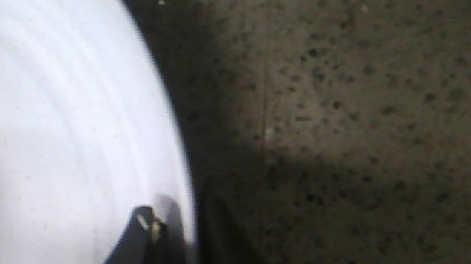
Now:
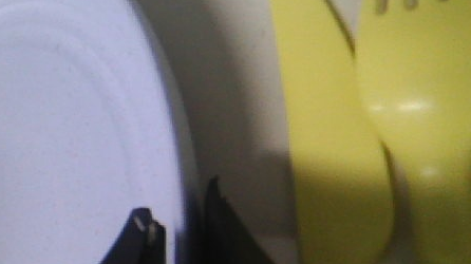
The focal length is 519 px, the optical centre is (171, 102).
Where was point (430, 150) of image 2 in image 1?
out of view
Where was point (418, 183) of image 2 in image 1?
out of view
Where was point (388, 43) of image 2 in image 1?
out of view
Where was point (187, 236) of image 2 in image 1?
moved
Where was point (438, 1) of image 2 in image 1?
out of view
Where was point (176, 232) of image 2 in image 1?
moved
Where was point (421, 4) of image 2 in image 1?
out of view
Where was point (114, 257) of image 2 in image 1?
on the gripper
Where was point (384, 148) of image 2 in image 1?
out of view
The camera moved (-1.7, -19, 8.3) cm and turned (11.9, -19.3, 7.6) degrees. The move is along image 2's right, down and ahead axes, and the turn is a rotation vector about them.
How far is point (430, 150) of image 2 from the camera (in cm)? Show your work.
Same point in image 1: out of view, so can't triangulate
Estimated depth ~ 10.6 cm
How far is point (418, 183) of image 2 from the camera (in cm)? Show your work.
Same point in image 1: out of view, so can't triangulate
Estimated depth ~ 10.7 cm
